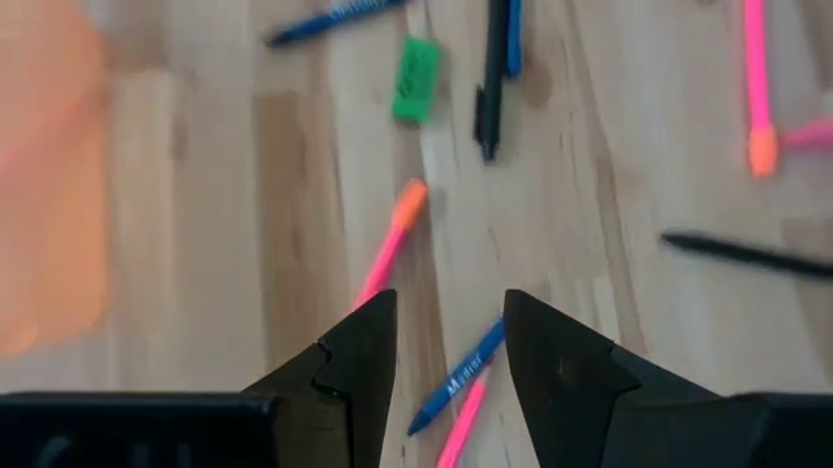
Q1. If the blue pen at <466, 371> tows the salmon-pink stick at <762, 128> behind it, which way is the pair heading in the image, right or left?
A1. Left

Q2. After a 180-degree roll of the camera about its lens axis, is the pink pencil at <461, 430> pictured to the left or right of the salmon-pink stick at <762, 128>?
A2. Right

